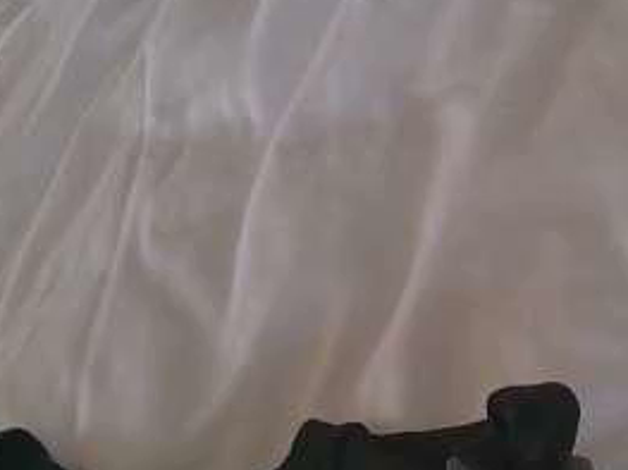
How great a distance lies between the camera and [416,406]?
0.980 ft

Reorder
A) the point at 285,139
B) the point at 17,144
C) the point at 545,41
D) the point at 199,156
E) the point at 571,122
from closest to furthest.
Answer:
the point at 571,122 → the point at 545,41 → the point at 285,139 → the point at 199,156 → the point at 17,144

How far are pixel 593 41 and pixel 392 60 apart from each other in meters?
0.108

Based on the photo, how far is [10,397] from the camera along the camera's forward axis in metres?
0.456

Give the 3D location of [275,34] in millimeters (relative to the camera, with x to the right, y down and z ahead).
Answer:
(-19, -108, 519)

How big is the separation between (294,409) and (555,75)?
0.159 meters

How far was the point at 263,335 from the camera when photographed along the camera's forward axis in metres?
0.369

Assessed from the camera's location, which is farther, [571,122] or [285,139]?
[285,139]

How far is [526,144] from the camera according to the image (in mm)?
339

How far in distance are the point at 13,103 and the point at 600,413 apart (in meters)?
0.543

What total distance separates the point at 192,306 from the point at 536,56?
0.178 m

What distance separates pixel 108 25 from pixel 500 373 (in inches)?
18.43

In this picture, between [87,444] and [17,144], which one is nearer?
[87,444]

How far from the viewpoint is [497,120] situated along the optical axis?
0.357 meters

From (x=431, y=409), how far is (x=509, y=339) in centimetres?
3.3

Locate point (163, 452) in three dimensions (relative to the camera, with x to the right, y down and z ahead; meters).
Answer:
(-0.055, 0.081, 0.359)

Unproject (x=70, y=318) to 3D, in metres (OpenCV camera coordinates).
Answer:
(-0.115, 0.041, 0.476)

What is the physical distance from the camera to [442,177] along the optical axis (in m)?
0.358

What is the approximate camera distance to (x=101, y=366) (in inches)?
16.47

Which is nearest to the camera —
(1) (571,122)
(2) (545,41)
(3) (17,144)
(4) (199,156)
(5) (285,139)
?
(1) (571,122)

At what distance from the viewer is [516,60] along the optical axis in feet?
1.225

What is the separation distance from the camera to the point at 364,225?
37.2 centimetres

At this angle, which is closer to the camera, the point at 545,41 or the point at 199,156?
the point at 545,41
